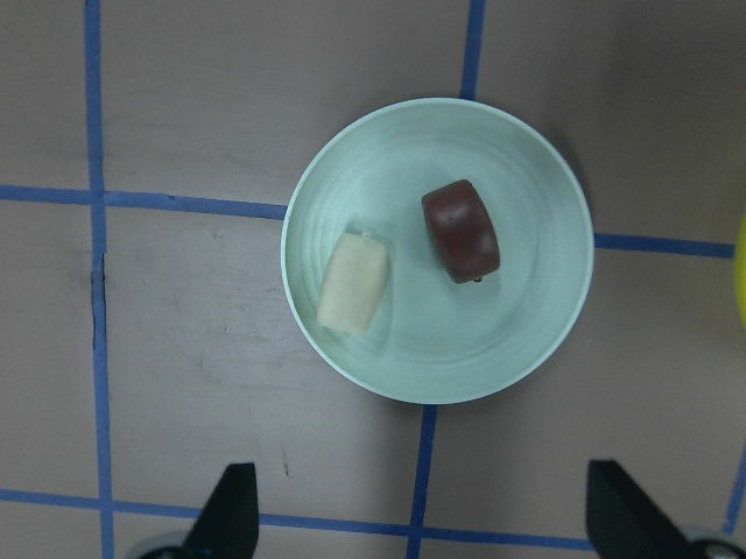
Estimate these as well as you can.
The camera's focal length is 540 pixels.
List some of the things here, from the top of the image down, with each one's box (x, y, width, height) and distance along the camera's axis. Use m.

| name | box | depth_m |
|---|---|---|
| light green plate | [281, 98, 312, 305] | 0.375 |
| yellow object | [317, 233, 71, 101] | 0.338 |

